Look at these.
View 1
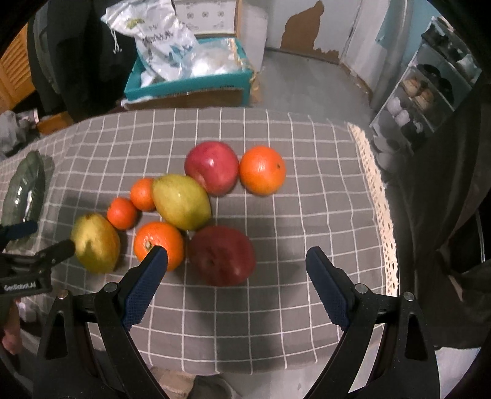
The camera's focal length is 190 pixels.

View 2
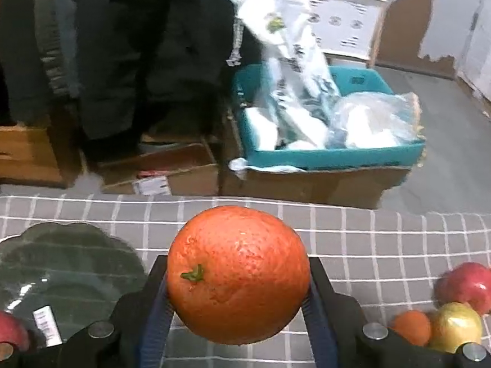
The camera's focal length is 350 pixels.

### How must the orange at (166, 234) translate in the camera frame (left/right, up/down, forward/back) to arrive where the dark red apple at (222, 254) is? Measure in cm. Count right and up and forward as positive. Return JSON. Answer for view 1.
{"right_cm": 6.4, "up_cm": -1.6, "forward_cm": -1.4}

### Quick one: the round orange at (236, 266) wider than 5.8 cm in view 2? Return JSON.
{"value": false}

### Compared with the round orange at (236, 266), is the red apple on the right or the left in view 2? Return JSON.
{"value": "right"}

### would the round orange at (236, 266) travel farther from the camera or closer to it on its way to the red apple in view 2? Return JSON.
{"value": "farther"}

